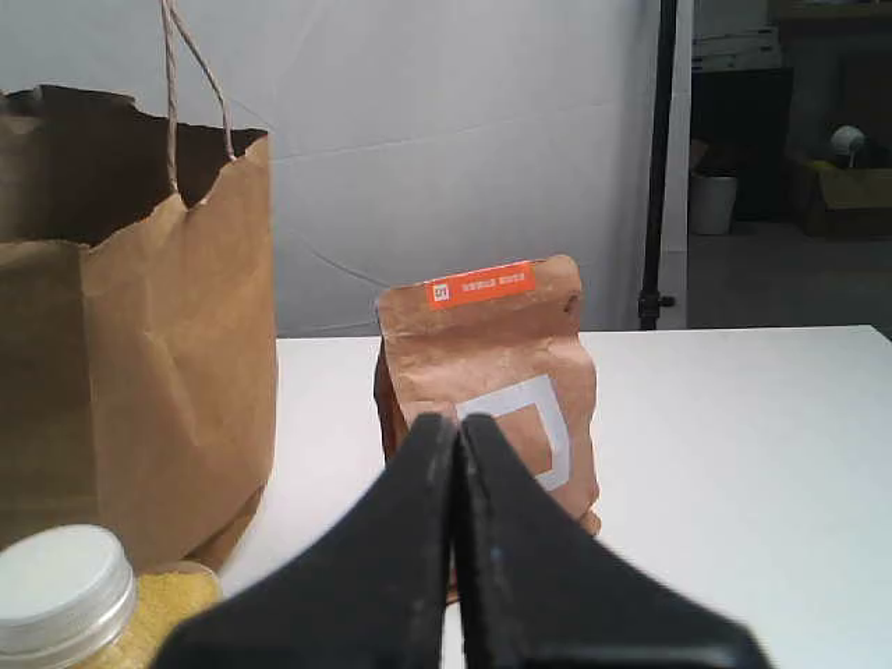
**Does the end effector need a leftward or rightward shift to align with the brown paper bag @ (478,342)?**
right

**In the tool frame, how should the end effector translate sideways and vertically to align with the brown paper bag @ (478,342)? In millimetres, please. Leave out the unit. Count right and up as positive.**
(20, -77)

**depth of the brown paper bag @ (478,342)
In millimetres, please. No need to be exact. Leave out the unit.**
379

